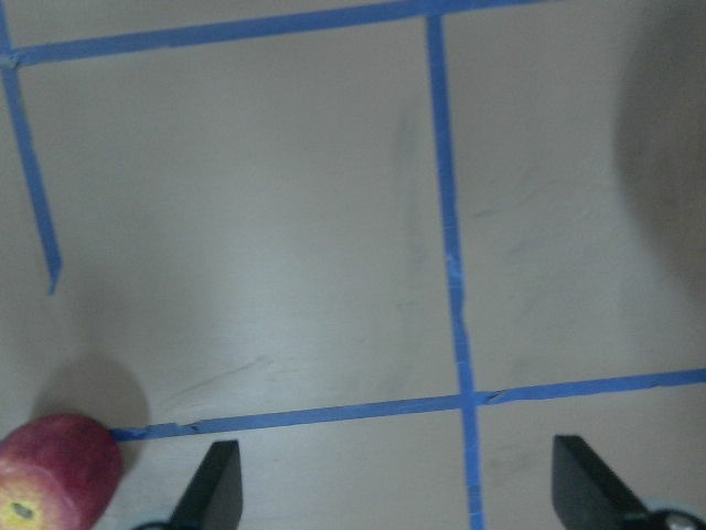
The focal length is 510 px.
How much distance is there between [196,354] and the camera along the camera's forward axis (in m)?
0.325

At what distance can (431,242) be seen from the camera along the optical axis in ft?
1.009

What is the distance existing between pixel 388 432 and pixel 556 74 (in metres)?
0.239

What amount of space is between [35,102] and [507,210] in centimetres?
28.0

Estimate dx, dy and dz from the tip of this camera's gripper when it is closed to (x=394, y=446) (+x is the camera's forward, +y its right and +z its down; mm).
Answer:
(177, 14, 61)

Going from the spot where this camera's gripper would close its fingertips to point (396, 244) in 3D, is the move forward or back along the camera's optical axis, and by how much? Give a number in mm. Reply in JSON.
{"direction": "forward", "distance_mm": 148}

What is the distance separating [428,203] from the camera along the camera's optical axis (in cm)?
30.3

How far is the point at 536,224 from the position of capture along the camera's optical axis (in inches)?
12.00

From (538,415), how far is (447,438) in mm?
61

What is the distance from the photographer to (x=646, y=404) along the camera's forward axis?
12.94 inches

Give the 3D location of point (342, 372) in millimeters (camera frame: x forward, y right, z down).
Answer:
(326, -8, 68)

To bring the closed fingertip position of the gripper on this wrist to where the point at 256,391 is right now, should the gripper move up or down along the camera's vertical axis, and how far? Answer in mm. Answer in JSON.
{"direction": "down", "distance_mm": 23}

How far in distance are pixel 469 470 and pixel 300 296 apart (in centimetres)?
16.2

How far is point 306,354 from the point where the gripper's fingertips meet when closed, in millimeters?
169

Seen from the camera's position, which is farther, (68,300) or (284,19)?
(68,300)

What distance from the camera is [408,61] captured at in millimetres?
286

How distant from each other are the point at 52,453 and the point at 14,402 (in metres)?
0.070

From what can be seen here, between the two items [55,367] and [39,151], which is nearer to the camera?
[39,151]

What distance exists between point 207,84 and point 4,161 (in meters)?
0.130

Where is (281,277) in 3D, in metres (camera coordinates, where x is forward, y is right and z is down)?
(0.313, -0.045, 0.008)

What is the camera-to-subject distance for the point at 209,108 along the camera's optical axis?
0.960ft

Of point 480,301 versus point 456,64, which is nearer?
point 456,64

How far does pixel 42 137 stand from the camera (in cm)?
29.7

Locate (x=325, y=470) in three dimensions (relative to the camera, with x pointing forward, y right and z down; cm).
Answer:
(34.1, -2.0, 13.7)

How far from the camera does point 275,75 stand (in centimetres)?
28.8
